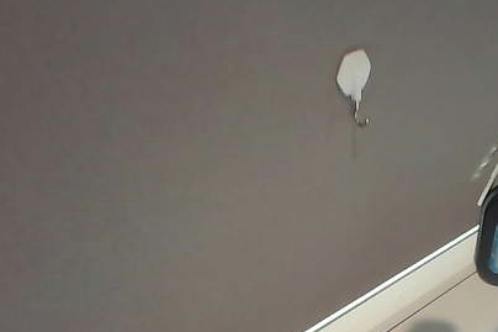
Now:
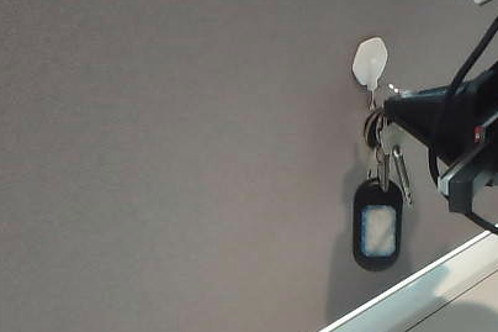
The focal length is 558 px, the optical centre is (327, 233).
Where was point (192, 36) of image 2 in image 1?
[182, 54]
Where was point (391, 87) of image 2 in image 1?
[375, 98]
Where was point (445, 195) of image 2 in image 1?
moved
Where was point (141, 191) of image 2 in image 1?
[134, 201]
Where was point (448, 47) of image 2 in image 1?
[429, 56]
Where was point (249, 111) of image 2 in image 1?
[237, 122]
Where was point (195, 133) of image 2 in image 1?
[185, 145]
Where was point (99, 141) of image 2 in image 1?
[94, 154]
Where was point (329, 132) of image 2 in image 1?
[315, 140]
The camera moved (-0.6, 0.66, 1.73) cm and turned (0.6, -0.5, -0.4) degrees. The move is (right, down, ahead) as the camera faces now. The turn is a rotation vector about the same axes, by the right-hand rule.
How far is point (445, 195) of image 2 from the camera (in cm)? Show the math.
In image 1: it moved, so can't triangulate
Estimated depth ≈ 26.5 cm
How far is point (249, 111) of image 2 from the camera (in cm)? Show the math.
In image 1: (237, 122)
Lens distortion: small
Corrected for the turn = (237, 122) rotated by (-0.6, 0.5, 0.4) degrees = (243, 128)
Parallax in y = 128 − 111 = 17 px
Pixels from centre = 128 − 233 = -105 px
Depth = (focal length × move down − pixels from centre × move ahead) / parallax = (558 × 0.66 − (-105) × 1.73) / 17 = (368.28 − (-181.65)) / 17 = 549.93 / 17 = 32.3 cm
